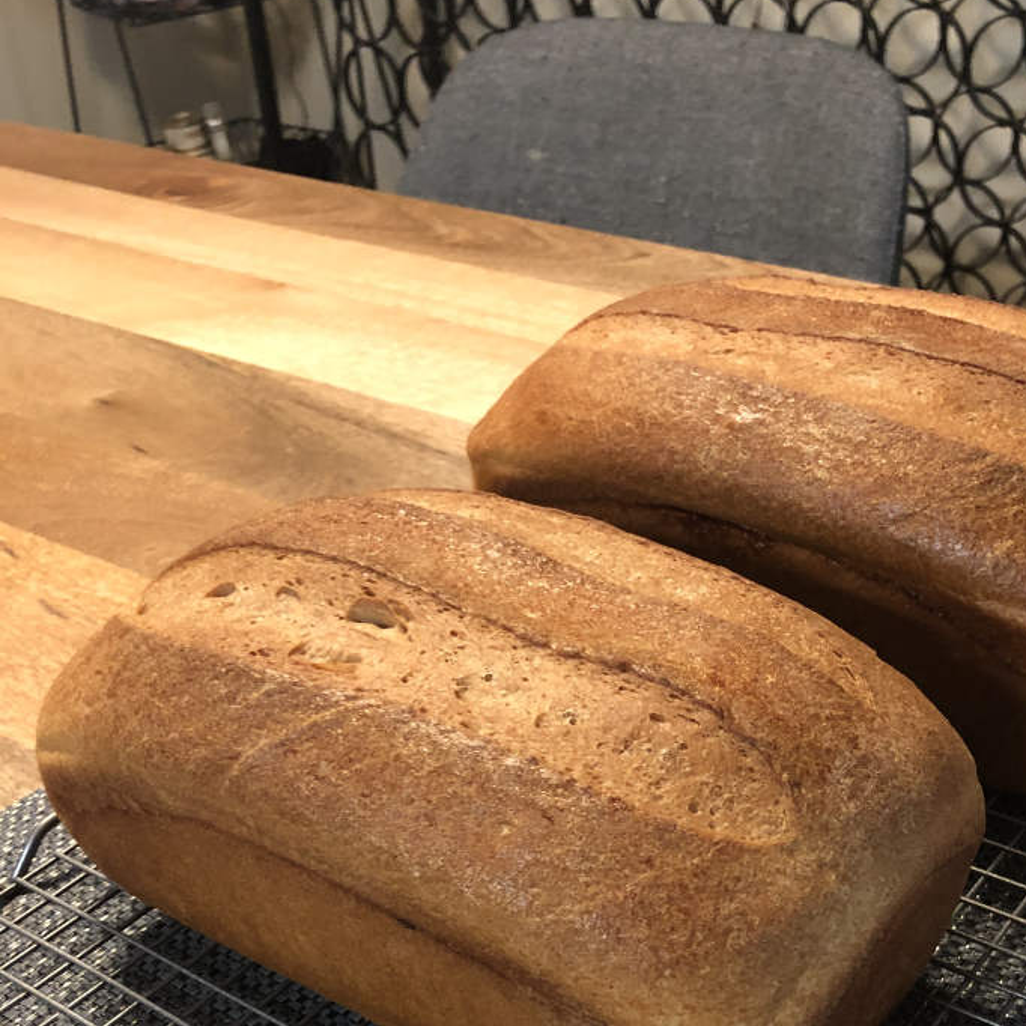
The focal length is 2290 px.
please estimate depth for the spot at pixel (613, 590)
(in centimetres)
105.9 cm.

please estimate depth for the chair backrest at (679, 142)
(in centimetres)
204.7 cm.

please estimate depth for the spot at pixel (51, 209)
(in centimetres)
201.4 cm.

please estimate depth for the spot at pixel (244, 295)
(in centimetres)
182.3 cm.

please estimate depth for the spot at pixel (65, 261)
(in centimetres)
189.5 cm.

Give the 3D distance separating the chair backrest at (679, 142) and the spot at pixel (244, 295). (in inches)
17.9 in.

